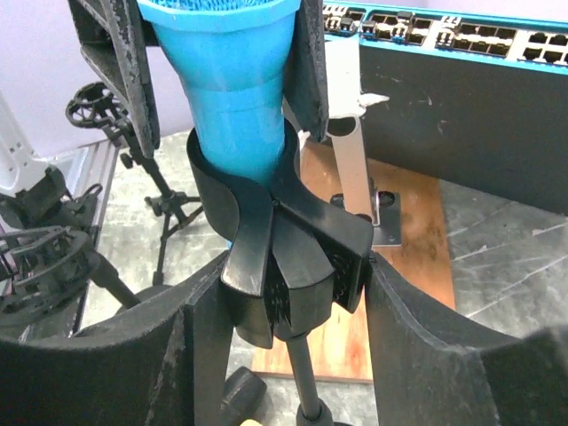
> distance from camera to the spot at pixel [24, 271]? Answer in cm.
31.5 cm
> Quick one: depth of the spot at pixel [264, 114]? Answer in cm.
13.4 cm
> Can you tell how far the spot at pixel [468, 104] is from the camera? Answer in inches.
13.6 in
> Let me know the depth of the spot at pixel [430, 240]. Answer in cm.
48.7 cm
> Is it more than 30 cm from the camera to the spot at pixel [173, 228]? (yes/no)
yes
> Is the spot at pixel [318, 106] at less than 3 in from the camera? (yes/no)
no
